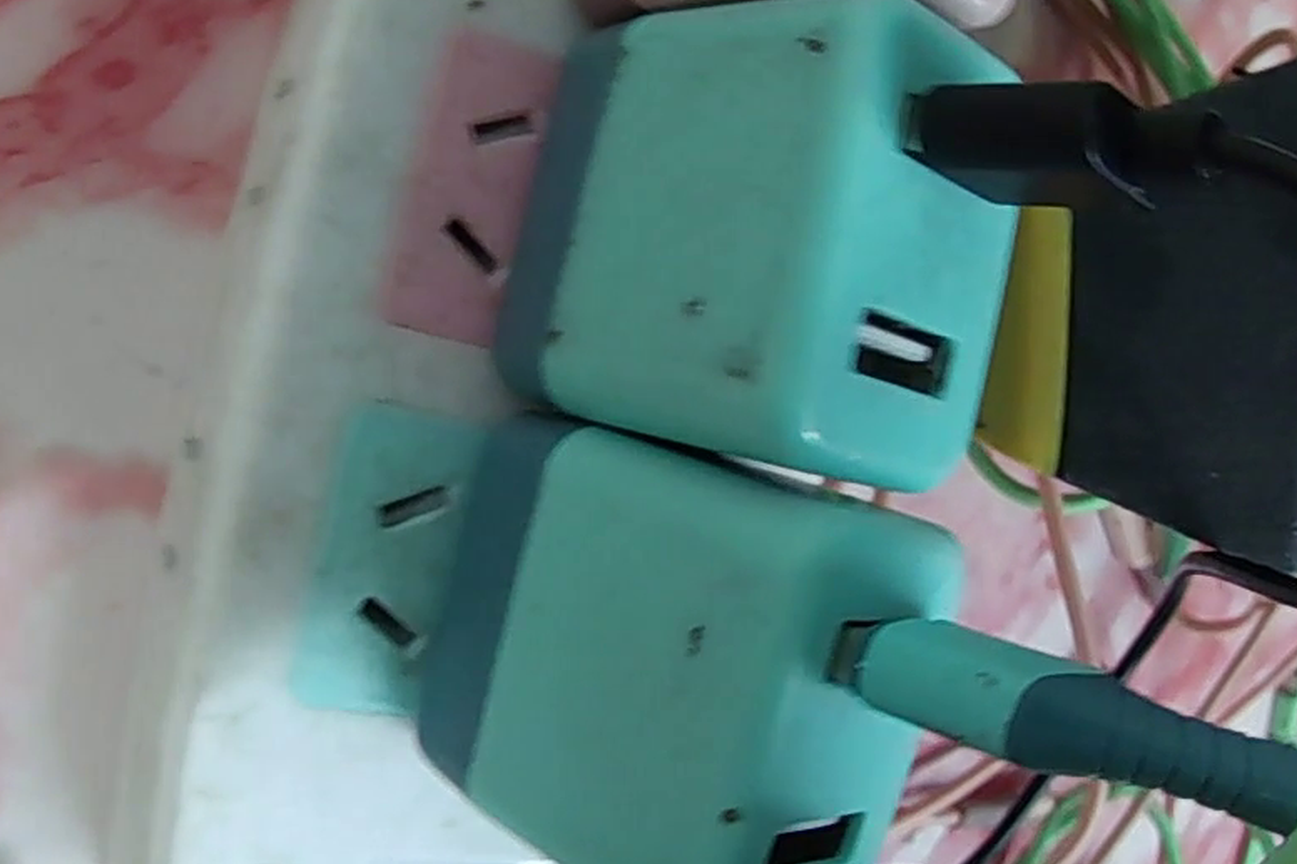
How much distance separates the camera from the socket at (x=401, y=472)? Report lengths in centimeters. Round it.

The socket at (x=401, y=472) sits about 12 centimeters away.

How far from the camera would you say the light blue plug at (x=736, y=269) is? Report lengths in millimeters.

Roughly 90 millimeters.

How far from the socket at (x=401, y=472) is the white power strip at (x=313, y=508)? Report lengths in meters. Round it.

It comes to 0.01 meters.

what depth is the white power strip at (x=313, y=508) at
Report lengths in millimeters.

Around 114 millimeters.

